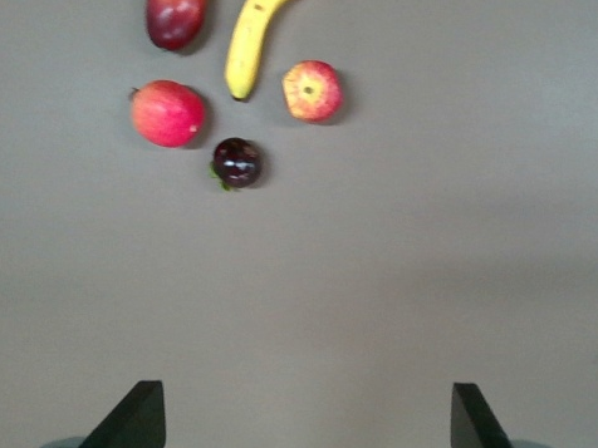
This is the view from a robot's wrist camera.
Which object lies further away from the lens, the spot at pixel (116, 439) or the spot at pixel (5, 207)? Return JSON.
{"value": "spot at pixel (5, 207)"}
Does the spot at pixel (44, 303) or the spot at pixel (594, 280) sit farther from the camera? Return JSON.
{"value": "spot at pixel (44, 303)"}
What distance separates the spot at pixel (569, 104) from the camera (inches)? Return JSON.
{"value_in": 22.3}
